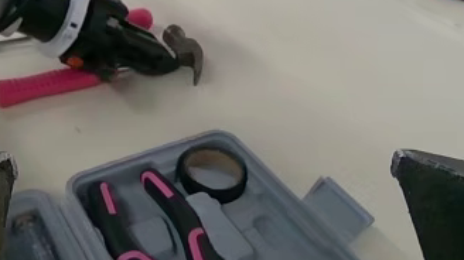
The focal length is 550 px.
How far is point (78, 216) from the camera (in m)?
0.313
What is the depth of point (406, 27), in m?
0.557
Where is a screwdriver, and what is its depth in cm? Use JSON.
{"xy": [30, 229], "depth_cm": 31.5}
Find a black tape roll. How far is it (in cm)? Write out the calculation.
Location: (205, 157)
Edges: (179, 162), (247, 182)
Size in pixels = √((247 − 179)² + (182 − 162)²) = 71 px
Physical size ≈ 4.4 cm
Depth = focal length × physical size / size in pixels = 550 × 4.4 / 71 = 34.1 cm
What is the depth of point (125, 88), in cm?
44.7
